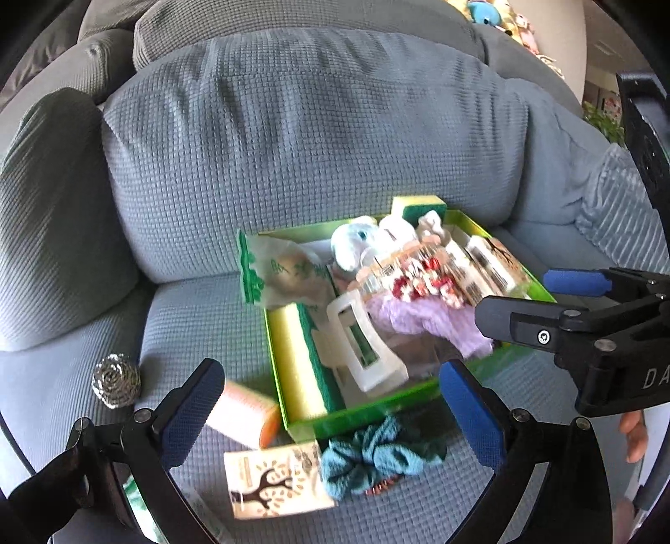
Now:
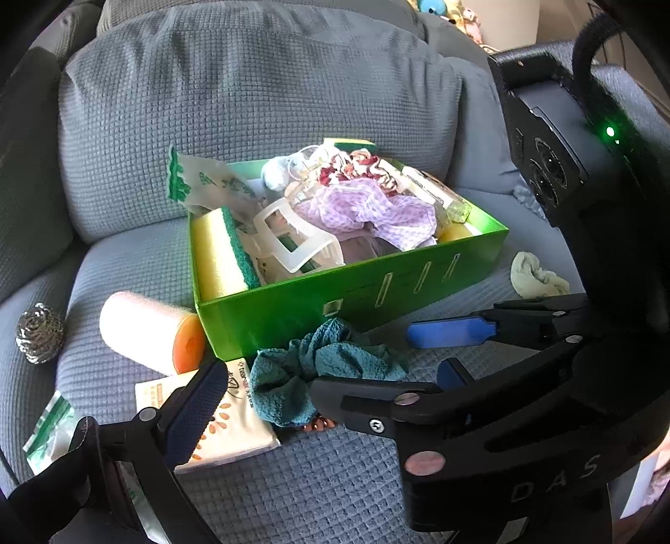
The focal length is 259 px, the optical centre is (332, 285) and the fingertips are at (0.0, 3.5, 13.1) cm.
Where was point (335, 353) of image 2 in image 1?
[390, 453]
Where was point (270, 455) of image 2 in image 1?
[329, 509]
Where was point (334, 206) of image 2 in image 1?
[405, 322]
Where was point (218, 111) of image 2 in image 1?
[282, 175]
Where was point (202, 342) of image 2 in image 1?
[280, 422]
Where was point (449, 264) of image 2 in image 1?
[501, 358]
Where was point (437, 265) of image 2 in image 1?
[490, 362]
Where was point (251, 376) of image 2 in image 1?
[324, 465]
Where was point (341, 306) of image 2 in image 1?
[401, 407]
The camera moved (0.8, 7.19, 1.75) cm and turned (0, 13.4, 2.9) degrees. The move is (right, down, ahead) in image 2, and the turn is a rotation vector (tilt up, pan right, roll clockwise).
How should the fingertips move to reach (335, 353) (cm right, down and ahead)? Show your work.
Same point in image 1: (390, 453)
Lens distortion: too large to triangulate
Estimated depth ≈ 12.4 cm
Right of the camera = (x − centre x) × depth ÷ focal length = (335 − 332) × 12.4 ÷ 259 = 0.1 cm
Down from the camera = (y − centre y) × depth ÷ focal length = (353 − 285) × 12.4 ÷ 259 = 3.3 cm
From the fingertips = (right, down, depth) − fingertips = (0.1, 3.3, 12.4) − (0.0, 3.5, 13.1) = (0.1, -0.2, -0.7) cm
Between the fingers? yes
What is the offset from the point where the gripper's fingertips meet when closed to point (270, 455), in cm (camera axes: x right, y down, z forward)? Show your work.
Same point in image 1: (329, 509)
Lens distortion: too large to triangulate
Estimated depth ≈ 11.6 cm
Right of the camera ≈ -3.4 cm
Down from the camera ≈ 9.3 cm
From the fingertips = (right, down, depth) − fingertips = (-3.4, 9.3, 11.6) − (0.0, 3.5, 13.1) = (-3.4, 5.8, -1.5) cm
Between the fingers? no
